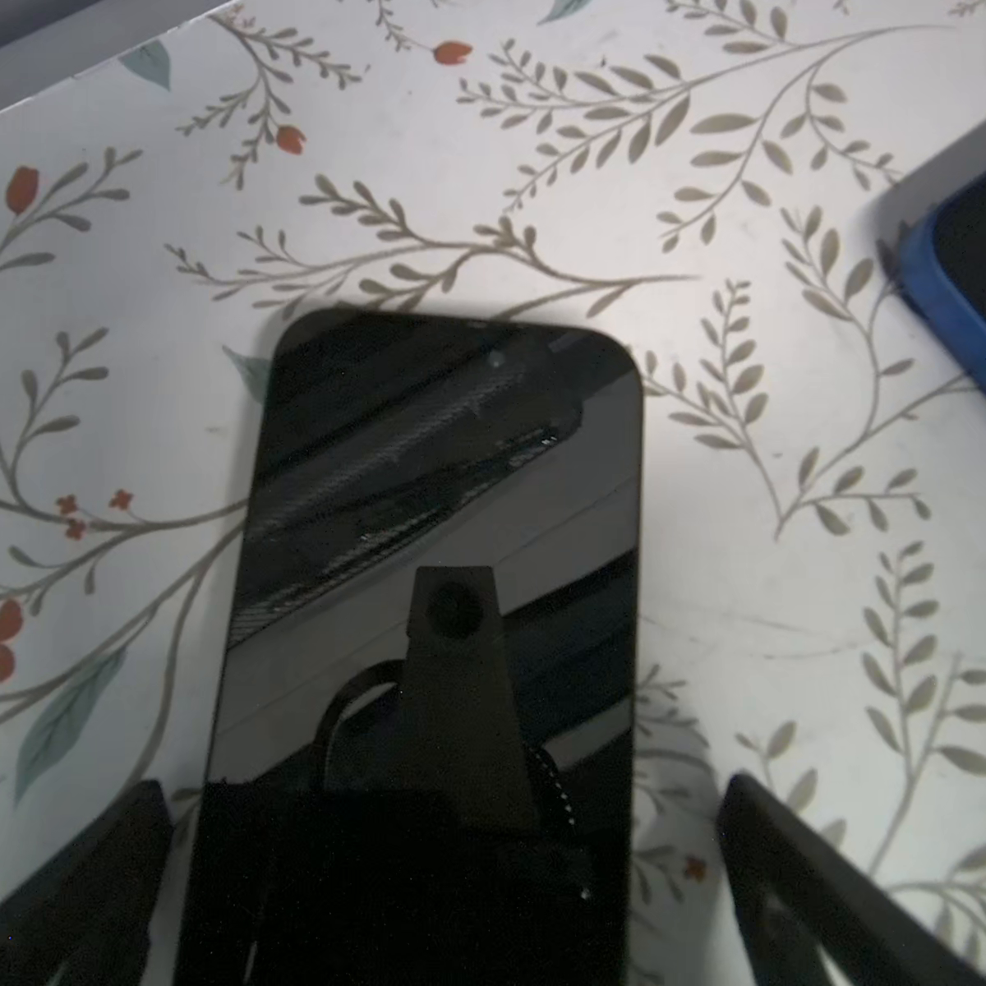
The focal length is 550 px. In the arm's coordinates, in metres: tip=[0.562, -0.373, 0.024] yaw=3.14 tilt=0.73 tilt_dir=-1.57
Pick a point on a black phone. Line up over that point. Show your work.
Black phone: at (444, 476)
Spot straight below the gripper: (440, 803)
Offset right in the picture ≈ 0.002 m
Offset up in the picture ≈ 0.056 m
Picture right, in the arm's axes = (cos(yaw), sin(yaw)) = (cos(3.14), sin(3.14)) = (-1.000, 0.002)
Picture up, in the arm's axes = (-sin(yaw), cos(yaw)) = (-0.002, -1.000)
Move = offset right × picture right + offset up × picture up = 0.002 × (-1.000, 0.002) + 0.056 × (-0.002, -1.000) = (-0.002, -0.056) m
Goal = tip + move = (0.562, -0.373) + (-0.002, -0.056) = (0.560, -0.429) m
Distance to move = √((-0.002)² + (-0.056)²) = 0.056 m
Lined up before the move (within 0.02 m)? 0.056 ≥ 0.02, so no
